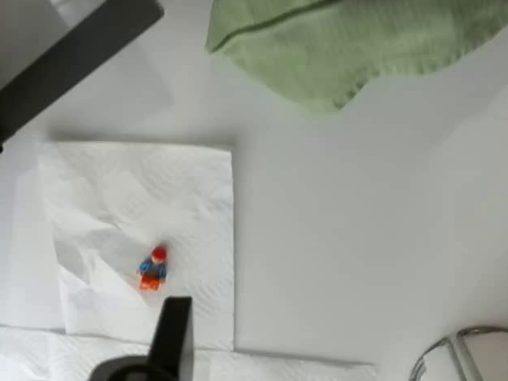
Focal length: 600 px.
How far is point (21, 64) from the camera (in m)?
0.435
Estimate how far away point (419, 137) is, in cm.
43.7
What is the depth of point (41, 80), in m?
0.405
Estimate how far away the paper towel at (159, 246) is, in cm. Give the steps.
Physical size ≈ 15.1 cm
Opposite edges: (54, 246), (233, 246)
Apparent size = 233 − 54 = 179 px
Depth = focal length × physical size ÷ apparent size = 600 × 15.1 ÷ 179 = 50.6 cm
